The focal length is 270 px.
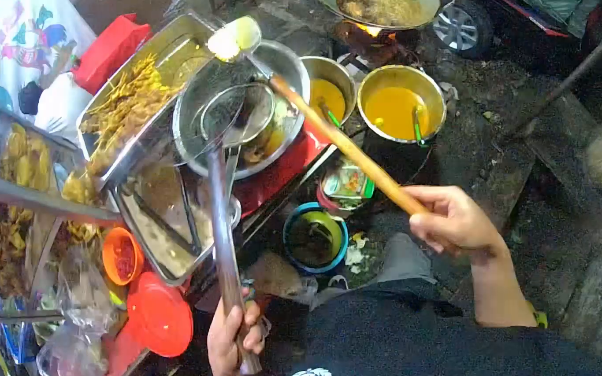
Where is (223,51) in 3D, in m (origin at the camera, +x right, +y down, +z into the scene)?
(-0.170, -0.281, 0.498)

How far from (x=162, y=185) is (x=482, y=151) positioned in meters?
1.780

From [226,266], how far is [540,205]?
178.0 cm

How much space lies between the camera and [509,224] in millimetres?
1253

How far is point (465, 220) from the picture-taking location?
0.278 m

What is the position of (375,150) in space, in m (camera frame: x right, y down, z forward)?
(0.380, -0.196, 1.352)

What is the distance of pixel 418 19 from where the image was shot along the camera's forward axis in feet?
3.142

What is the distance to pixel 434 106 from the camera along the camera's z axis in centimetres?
96.7

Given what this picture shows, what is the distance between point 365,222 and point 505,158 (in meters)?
1.036

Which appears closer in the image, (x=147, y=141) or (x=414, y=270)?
(x=414, y=270)

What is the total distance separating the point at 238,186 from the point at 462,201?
489 mm

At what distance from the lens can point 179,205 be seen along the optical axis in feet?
2.080

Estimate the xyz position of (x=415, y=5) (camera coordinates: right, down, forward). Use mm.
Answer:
(492, -837, 946)

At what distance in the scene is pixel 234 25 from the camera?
1.669ft

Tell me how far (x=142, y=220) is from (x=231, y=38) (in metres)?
0.486

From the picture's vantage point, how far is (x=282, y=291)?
3.262 ft

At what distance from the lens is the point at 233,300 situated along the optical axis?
33.7 centimetres

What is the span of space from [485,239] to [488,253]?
0.083ft

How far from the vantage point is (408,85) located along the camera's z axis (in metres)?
0.991
